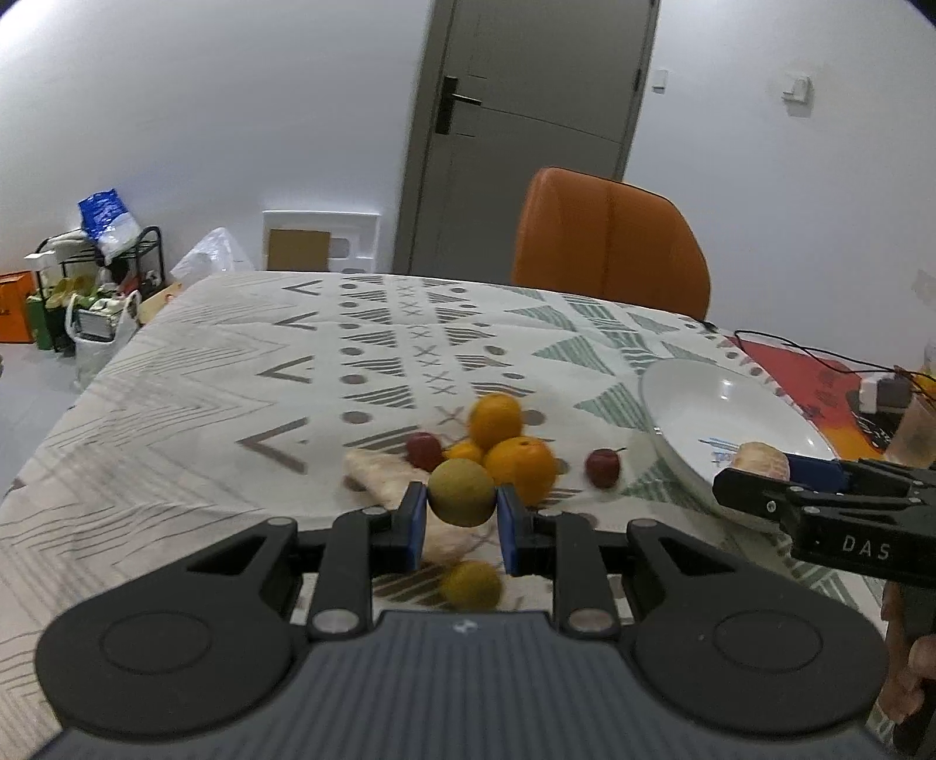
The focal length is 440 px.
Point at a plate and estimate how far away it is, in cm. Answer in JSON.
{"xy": [702, 409], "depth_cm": 35.2}
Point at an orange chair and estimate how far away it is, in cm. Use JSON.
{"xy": [608, 246], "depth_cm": 81.0}
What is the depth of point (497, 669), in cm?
5.0
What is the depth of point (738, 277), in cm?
106.0
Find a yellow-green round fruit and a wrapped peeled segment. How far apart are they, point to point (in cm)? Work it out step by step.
Yellow-green round fruit: pixel (461, 490), depth ≈ 13.6 cm
Wrapped peeled segment: pixel (380, 473), depth ≈ 22.4 cm
Difference in the image plane ≈ 4.5 cm
Depth difference = 22.4 − 13.6 = 8.8 cm
Total distance = √(difference in the image plane² + depth difference²) = √(4.5² + 8.8²) = 9.9 cm
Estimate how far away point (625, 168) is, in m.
1.587
